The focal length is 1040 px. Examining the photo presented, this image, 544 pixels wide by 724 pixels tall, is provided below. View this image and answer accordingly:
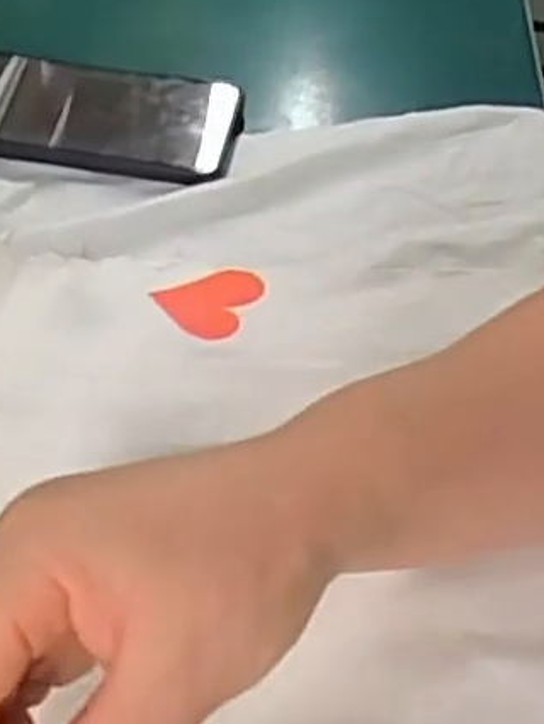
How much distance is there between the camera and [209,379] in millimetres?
411

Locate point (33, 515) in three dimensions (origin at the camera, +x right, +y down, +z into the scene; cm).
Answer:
(-5.3, 3.4, 24.0)

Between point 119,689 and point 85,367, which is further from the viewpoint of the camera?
point 85,367

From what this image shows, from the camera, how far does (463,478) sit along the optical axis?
11.25 inches

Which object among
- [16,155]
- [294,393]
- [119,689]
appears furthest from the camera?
[16,155]

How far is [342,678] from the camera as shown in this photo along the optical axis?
1.091 feet

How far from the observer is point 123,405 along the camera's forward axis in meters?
0.401

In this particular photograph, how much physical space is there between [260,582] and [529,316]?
0.140 m

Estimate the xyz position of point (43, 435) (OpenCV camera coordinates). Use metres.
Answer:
(-0.084, 0.027, 0.393)

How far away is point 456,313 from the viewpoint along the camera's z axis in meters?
0.438

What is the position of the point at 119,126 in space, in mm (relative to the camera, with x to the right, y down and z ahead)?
(-76, -118, 512)

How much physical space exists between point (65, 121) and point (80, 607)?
1.097 ft

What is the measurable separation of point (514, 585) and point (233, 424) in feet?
0.381

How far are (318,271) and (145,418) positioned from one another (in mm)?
104

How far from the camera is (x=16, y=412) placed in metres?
0.400

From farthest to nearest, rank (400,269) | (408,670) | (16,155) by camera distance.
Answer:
(16,155) → (400,269) → (408,670)

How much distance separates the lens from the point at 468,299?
0.442 metres

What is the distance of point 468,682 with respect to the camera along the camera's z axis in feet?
1.084

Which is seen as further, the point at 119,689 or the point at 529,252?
the point at 529,252

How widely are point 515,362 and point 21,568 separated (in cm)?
15.5

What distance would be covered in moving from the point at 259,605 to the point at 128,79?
361 mm

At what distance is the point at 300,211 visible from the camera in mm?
476

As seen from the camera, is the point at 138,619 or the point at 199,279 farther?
the point at 199,279
